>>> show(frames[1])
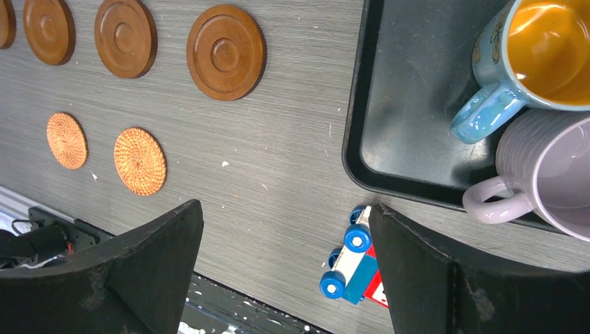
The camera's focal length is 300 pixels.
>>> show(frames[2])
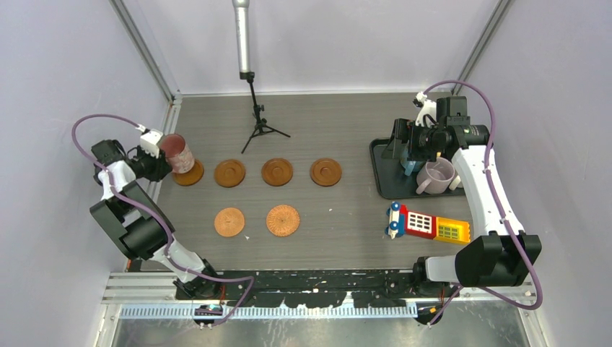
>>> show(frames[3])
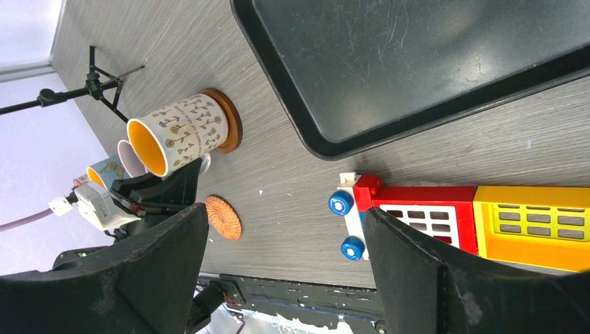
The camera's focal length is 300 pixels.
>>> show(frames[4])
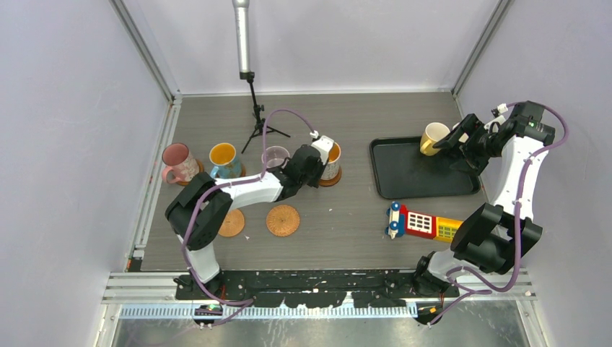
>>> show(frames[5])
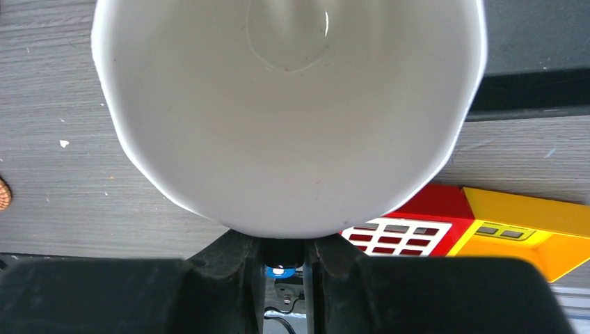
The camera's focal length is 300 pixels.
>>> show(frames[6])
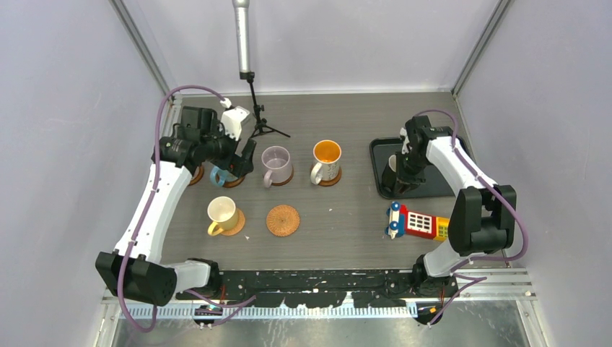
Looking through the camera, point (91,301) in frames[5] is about 0.031 m away.
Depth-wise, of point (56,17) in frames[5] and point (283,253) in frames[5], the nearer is point (283,253) in frames[5].
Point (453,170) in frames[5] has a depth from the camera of 0.222 m.
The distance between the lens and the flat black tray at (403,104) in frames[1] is 0.305 m.
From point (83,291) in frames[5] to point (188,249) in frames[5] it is 0.343 m.
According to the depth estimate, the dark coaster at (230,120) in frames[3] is 0.464 m from the camera.
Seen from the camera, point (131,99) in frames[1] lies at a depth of 0.449 m.
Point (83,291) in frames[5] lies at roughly 0.031 m from the camera.
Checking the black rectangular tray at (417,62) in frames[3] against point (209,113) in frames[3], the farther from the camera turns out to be point (209,113) in frames[3].
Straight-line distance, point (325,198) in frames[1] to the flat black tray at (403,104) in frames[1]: 0.137 m.
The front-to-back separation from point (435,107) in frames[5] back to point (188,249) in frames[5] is 0.266 m.
